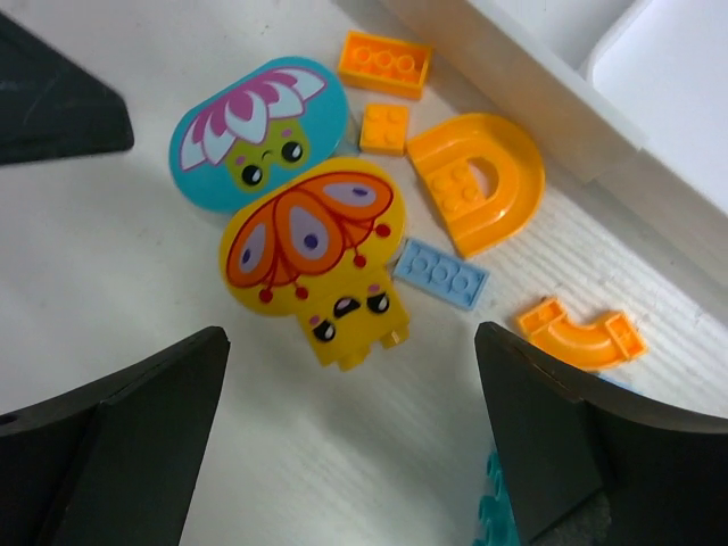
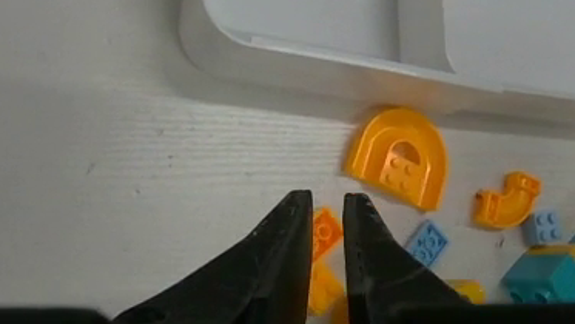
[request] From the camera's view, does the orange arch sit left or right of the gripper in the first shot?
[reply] right
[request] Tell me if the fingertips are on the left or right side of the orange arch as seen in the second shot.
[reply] left
